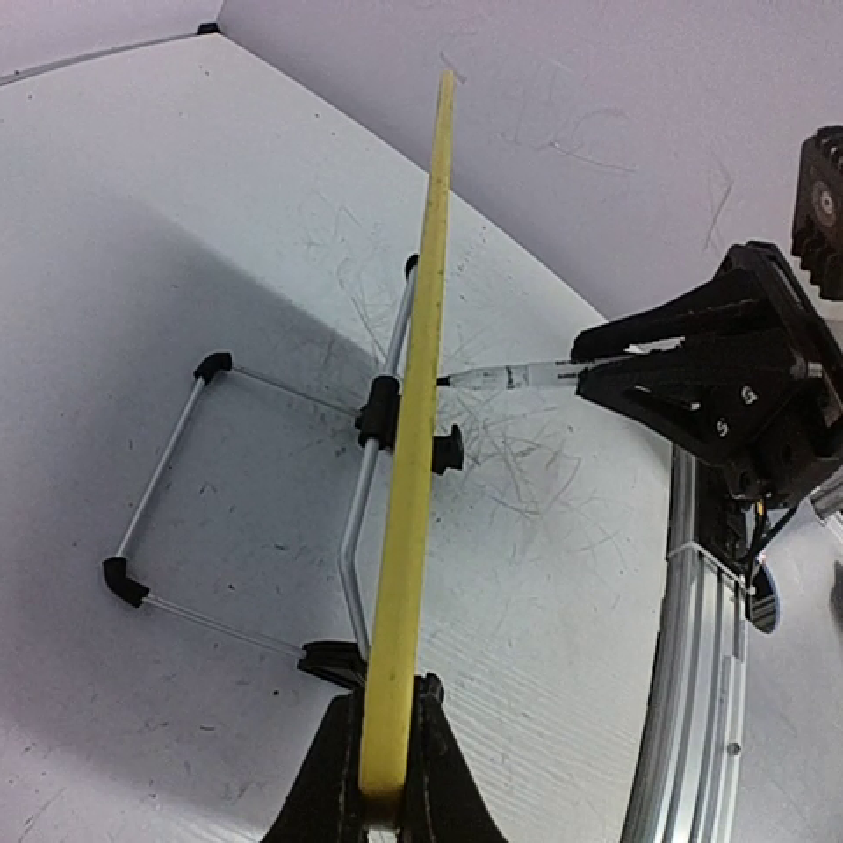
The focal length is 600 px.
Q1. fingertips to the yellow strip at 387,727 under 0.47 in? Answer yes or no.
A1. No

